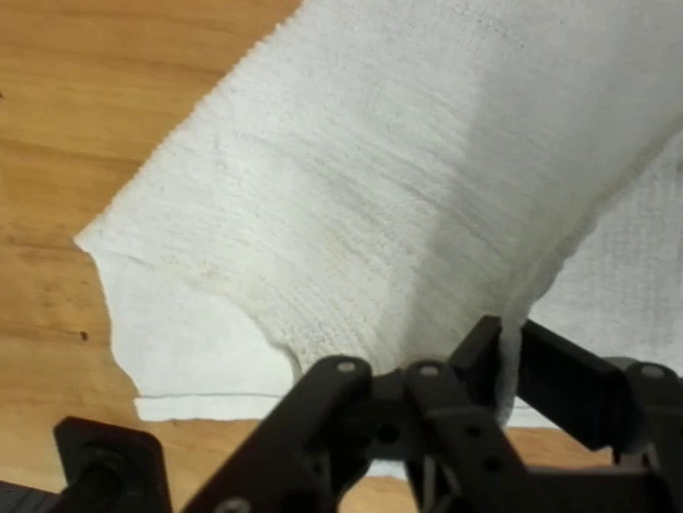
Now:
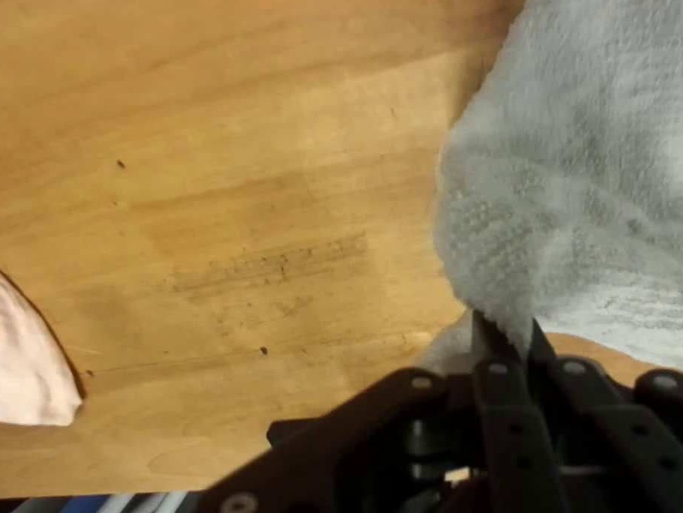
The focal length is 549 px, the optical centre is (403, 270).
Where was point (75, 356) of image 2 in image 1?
out of view
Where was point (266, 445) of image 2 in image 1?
[52, 440]
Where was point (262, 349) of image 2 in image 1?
[82, 334]
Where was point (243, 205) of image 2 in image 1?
[112, 180]
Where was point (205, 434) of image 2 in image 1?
out of view
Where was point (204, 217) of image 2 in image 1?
[67, 177]
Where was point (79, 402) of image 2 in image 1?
out of view
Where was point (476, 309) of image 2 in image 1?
moved
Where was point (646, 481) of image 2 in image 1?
on the gripper
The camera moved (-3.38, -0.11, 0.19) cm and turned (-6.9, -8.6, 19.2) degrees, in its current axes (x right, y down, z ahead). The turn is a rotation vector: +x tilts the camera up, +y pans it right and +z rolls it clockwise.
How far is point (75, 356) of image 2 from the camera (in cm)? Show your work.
In image 1: out of view, so can't triangulate
Estimated depth ≈ 40.4 cm
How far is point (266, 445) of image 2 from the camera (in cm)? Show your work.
In image 1: (52, 440)
Lens distortion: small
Corrected for the turn = (52, 440) rotated by (6.9, 8.6, -19.2) degrees = (223, 443)
Parallax in x = 223 − 266 = -43 px
Pixels from centre = 223 − 403 = -180 px
Depth = (focal length × move right − pixels from centre × move ahead) ÷ parallax = (549 × (-3.38) − (-180) × 0.19) ÷ (-43) = (-1855.62 − (-34.2)) ÷ (-43) = -1821.42 ÷ (-43) = 42.4 cm
